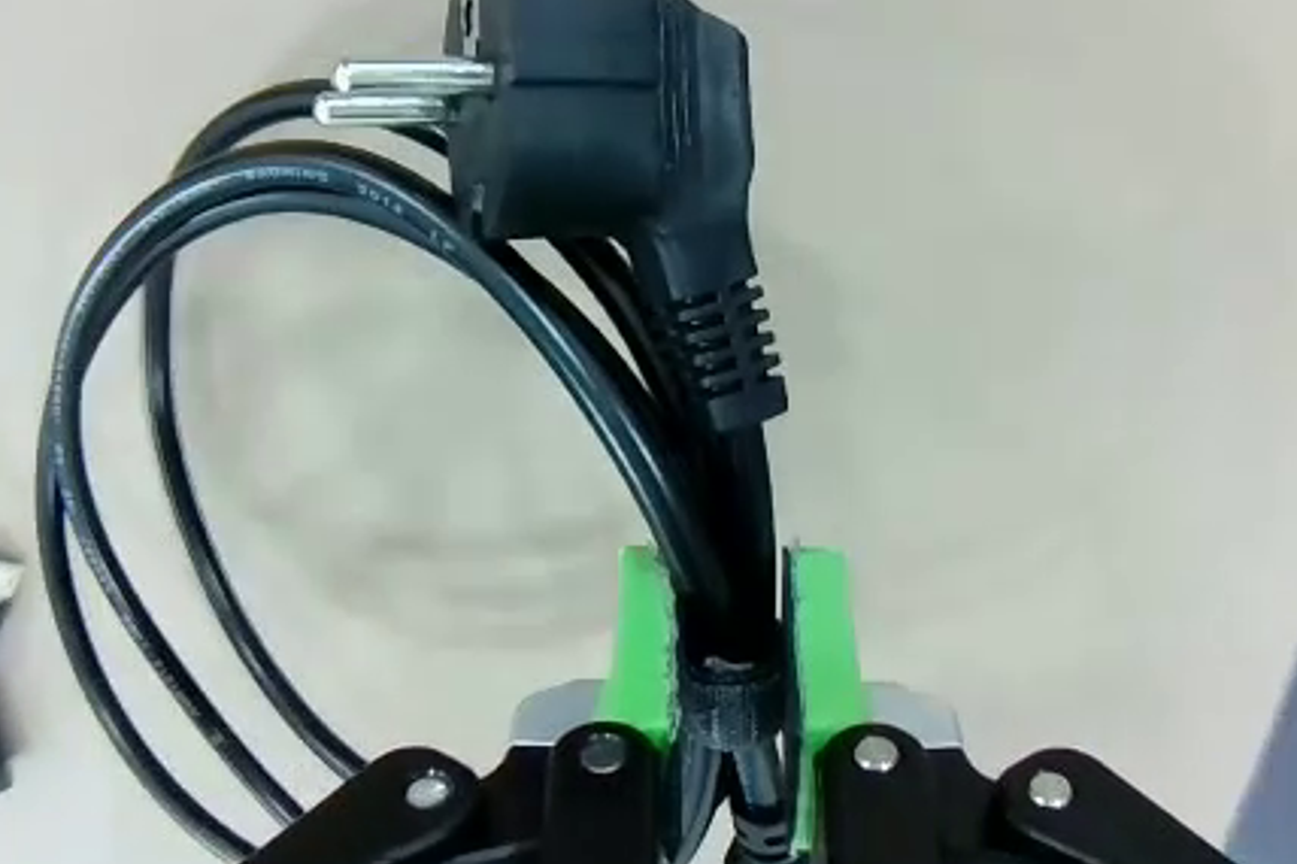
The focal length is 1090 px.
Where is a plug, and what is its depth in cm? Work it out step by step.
Location: (586, 98)
Endpoints: (563, 237), (731, 26)
Apparent size = sqrt((731 - 563)**2 + (237 - 26)**2) = 270 px
True size ~ 3.5 cm
Depth = focal length * true size / apparent size = 1090 * 3.5 / 270 = 14.1 cm
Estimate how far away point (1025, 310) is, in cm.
21.9
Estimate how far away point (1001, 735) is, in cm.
25.6
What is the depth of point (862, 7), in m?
0.20
